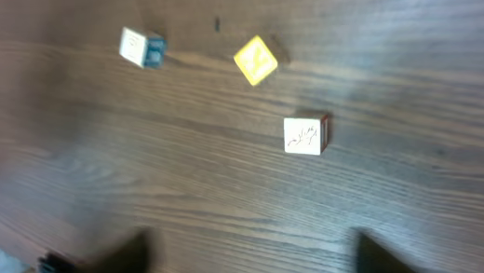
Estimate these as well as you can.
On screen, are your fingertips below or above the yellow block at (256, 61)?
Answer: Below
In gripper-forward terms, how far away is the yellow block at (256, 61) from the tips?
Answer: ~18.0 cm
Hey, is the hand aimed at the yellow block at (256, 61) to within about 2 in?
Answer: Yes
